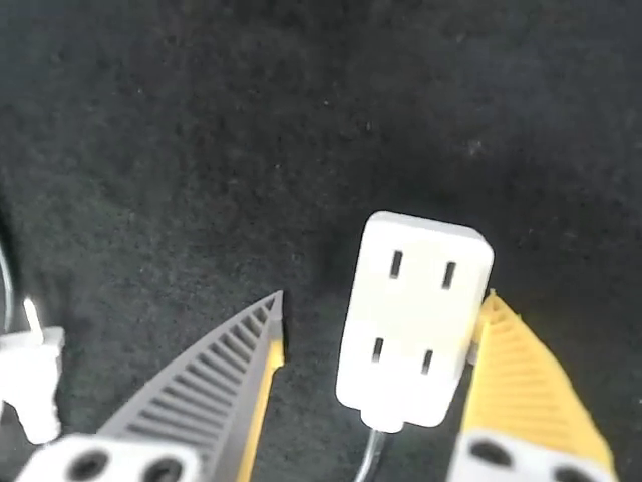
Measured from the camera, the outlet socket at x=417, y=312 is 11.4 cm away.
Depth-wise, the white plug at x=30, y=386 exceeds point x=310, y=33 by 3.0 cm.
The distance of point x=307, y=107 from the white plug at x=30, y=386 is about 12.7 cm.
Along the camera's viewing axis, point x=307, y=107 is 12.5 cm out.
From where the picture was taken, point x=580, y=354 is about 12.4 cm away.
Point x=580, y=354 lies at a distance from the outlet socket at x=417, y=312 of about 4.9 cm.
